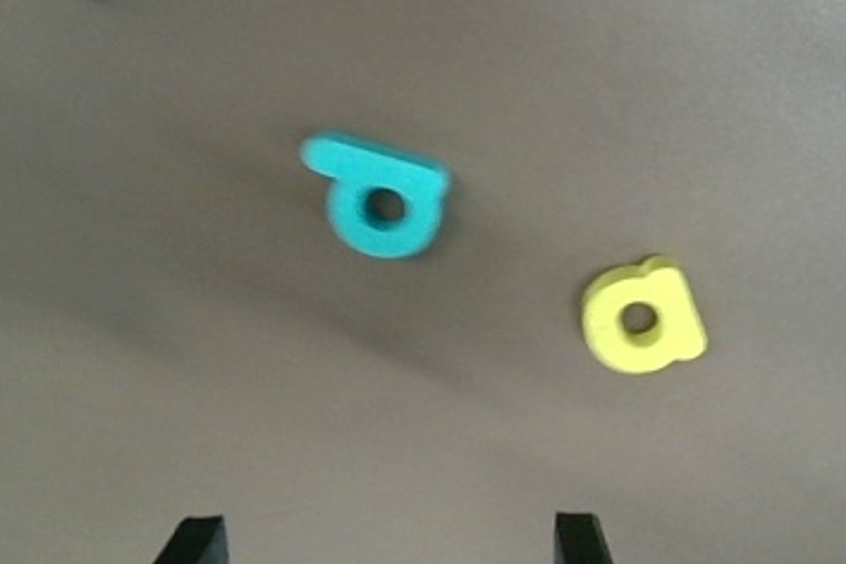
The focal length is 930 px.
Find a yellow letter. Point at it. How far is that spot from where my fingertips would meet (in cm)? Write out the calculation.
Where the fingertips would meet: pixel (391, 558), depth ≈ 16.4 cm
Yellow letter: pixel (658, 283), depth ≈ 21.2 cm
Ahead = object depth - fingertip depth = 21.2 - 16.4 = 4.8 cm
Right of the fingertips ≈ 5.8 cm
Down from the fingertips ≈ -4.5 cm
Straight-line distance = √(ahead² + right² + down²) = √(4.8² + 5.8² + (-4.5)²) = 8.8 cm
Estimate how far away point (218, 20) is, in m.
0.21
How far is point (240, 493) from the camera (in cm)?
25.1
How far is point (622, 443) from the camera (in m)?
0.23
